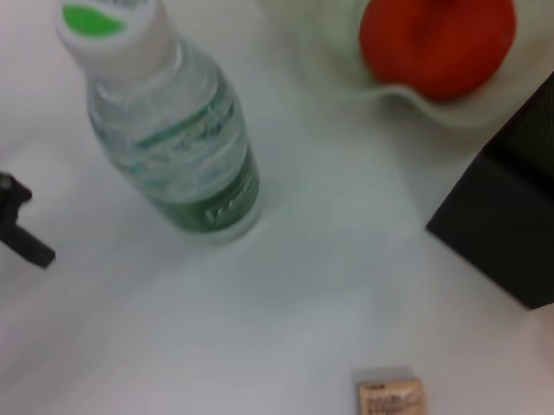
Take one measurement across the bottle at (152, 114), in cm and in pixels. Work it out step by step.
True size ≈ 5.4 cm
Endpoints: (97, 136), (230, 86)
Size in the image = √((230 - 97)² + (136 - 86)²) = 142 px
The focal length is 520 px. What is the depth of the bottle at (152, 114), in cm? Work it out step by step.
Distance from the camera = focal length × true size / size in the image = 520 × 5.4 / 142 = 19.8 cm
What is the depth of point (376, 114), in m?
0.333
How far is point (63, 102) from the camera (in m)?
0.348
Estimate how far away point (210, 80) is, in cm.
19.1
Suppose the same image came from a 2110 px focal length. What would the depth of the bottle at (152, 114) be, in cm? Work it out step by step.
Distance from the camera = focal length × true size / size in the image = 2110 × 5.4 / 142 = 80.2 cm
